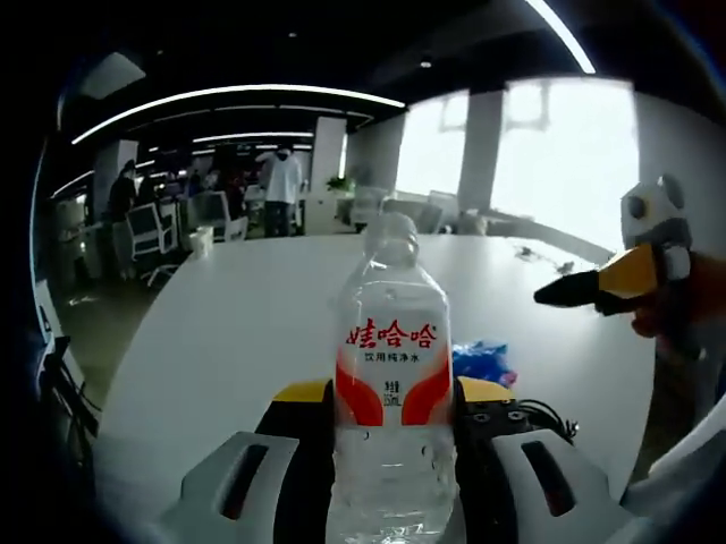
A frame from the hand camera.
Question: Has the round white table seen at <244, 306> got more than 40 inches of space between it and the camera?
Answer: no

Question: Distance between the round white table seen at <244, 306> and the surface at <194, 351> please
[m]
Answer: I'd say 0.159 meters.

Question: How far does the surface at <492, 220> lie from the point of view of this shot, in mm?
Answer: 2301 millimeters.

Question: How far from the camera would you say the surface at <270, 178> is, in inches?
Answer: Around 89.6 inches.

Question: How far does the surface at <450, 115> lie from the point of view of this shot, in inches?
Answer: Close to 116.0 inches.

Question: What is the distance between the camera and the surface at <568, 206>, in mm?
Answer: About 1824 millimeters.

